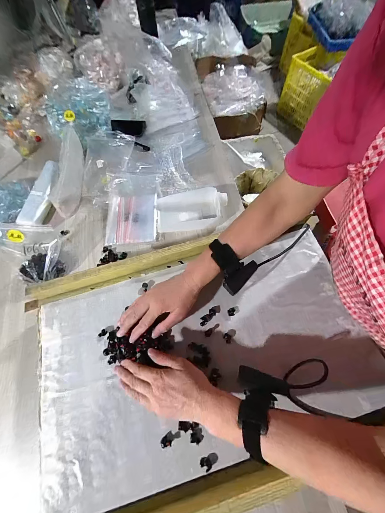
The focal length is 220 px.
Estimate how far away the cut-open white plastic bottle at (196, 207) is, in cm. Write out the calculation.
Edge pixels: (155, 208), (227, 200)
Actual size ~ 20.5 cm
Size in the image = sqrt((227 - 155)**2 + (208 - 200)**2) = 72 px
Distance = focal length * actual size / size in the image = 220 * 20.5 / 72 = 62.6 cm
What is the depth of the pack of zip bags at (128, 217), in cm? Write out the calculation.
Edge pixels: (107, 220), (157, 220)
Actual size ~ 14.4 cm
Size in the image = 157 - 107 = 50 px
Distance = focal length * actual size / size in the image = 220 * 14.4 / 50 = 63.4 cm
